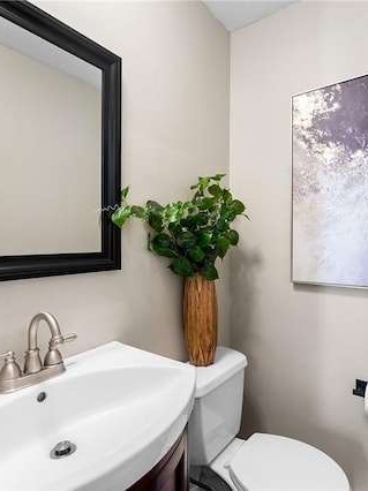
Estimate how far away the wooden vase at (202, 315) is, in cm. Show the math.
Endpoints: (199, 274), (199, 366)
Physical size ≈ 37.0 cm
Size in the image = 366 − 274 = 92 px
Focal length ≈ 310 px
Depth = focal length × physical size ÷ size in the image = 310 × 37.0 ÷ 92 = 124.7 cm
